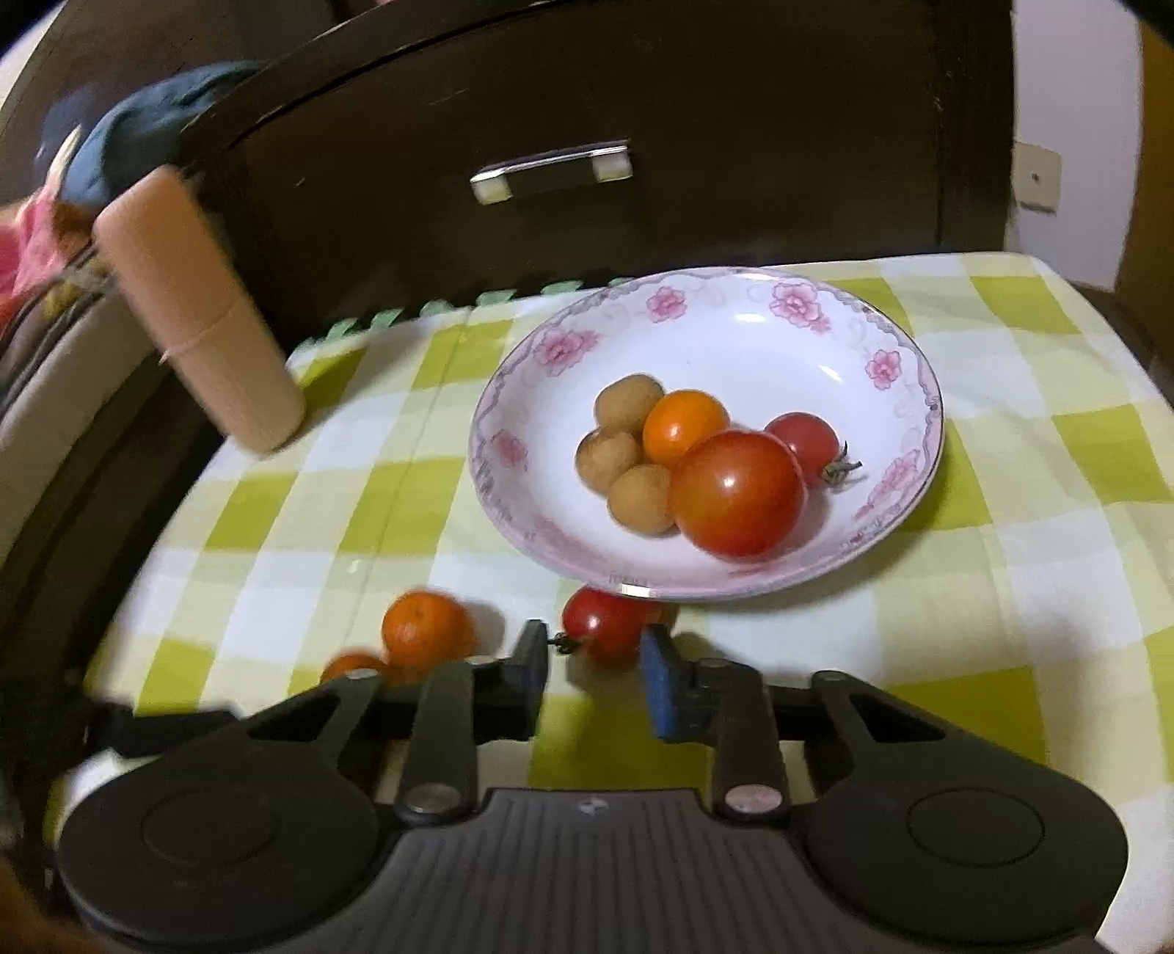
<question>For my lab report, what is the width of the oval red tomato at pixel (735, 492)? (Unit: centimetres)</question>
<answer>3.9 cm or so.</answer>
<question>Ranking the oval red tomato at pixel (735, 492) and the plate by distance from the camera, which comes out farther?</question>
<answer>The more distant is the plate.</answer>
